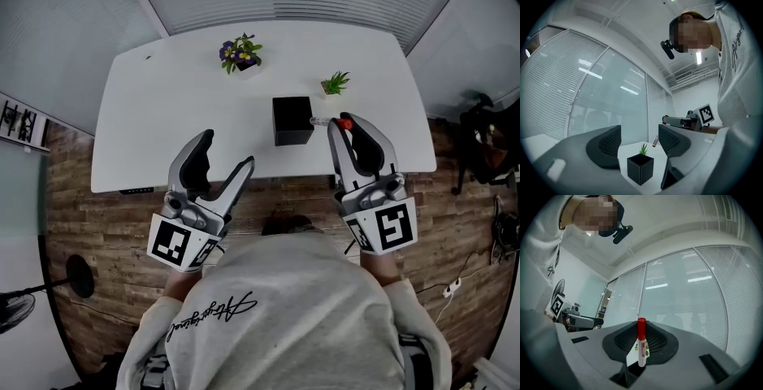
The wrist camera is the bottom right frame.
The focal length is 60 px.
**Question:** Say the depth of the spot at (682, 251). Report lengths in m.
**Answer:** 0.834 meters from the camera.

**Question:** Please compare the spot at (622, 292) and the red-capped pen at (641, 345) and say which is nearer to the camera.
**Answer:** Should be the red-capped pen at (641, 345).

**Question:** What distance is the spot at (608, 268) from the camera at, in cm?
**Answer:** 250.1 centimeters, roughly.

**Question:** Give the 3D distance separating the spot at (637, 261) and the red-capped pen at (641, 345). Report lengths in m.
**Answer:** Approximately 1.805 meters.

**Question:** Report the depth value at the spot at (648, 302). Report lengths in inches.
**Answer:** Looks like 31.7 inches.

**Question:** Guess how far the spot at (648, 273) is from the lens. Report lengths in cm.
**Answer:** Its depth is about 109.1 centimeters.

